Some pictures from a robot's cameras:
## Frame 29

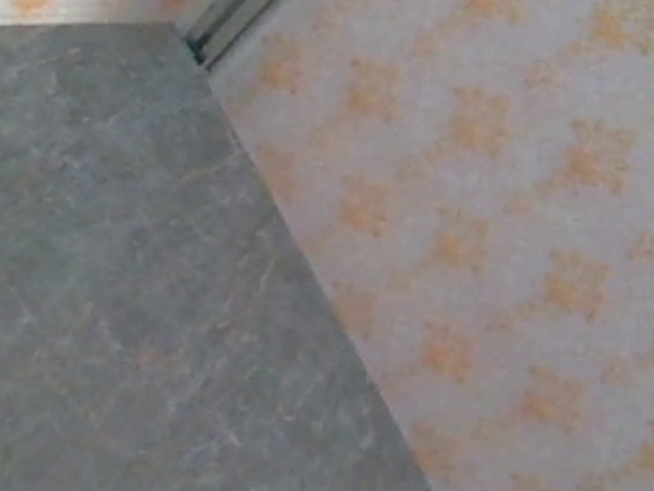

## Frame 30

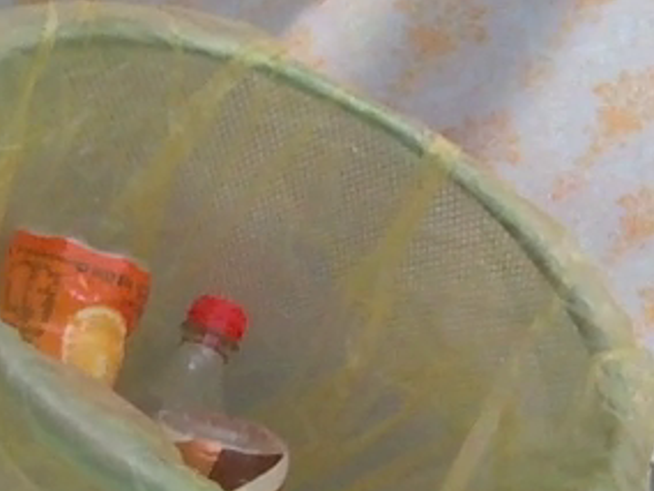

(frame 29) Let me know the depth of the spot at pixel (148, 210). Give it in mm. 652 mm.
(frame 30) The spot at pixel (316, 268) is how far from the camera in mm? 456 mm.
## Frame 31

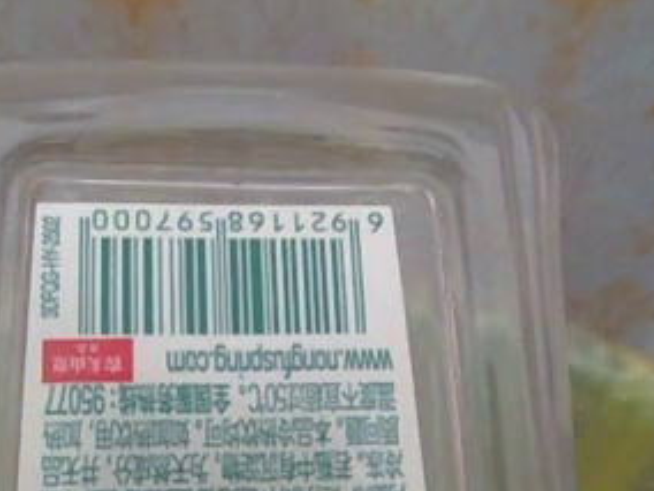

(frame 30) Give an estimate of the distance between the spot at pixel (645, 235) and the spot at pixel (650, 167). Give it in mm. 60 mm.
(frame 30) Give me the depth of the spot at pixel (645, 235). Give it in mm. 678 mm.
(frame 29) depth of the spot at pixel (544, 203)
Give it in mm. 694 mm.
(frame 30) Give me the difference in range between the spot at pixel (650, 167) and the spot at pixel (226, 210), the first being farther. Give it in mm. 194 mm.
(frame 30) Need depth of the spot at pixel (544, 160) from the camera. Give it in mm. 625 mm.
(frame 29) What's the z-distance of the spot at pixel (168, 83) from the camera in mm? 740 mm.
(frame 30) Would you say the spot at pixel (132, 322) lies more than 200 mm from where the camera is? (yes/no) Yes.
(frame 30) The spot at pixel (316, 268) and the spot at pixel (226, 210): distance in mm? 53 mm.
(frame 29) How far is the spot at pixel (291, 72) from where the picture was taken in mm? 797 mm.
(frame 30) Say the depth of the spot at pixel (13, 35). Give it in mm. 322 mm.
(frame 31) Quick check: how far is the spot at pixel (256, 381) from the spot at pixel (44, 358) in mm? 17 mm.
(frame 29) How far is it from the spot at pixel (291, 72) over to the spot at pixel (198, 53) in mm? 86 mm.
